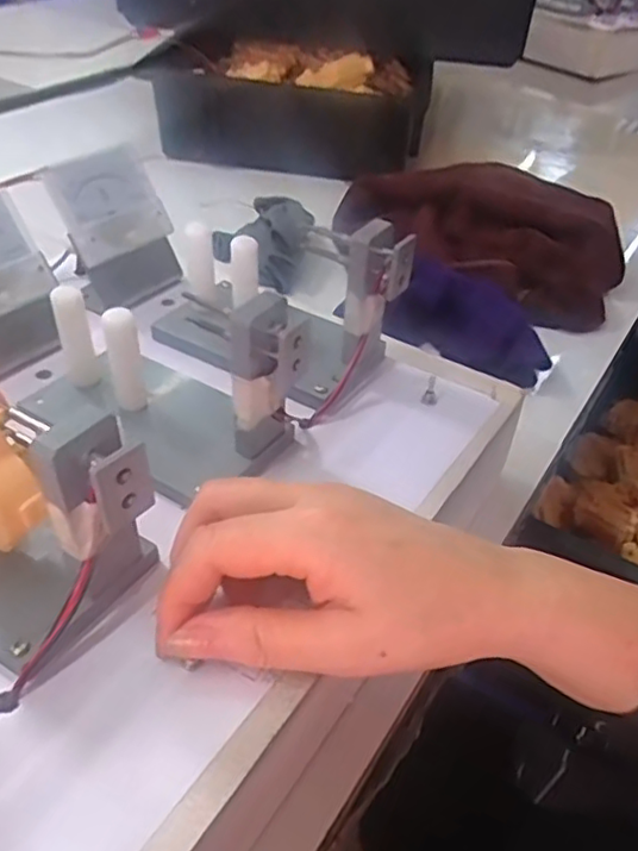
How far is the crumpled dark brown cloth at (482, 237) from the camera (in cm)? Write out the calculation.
Edge pixels: (362, 177), (615, 287)
Physical span ~ 26.1 cm
Apparent span = sqrt((615 - 362)**2 + (287 - 177)**2) = 276 px
Focal length ~ 690 px
Distance from the camera = focal length * physical span / apparent span = 690 * 26.1 / 276 = 65.2 cm
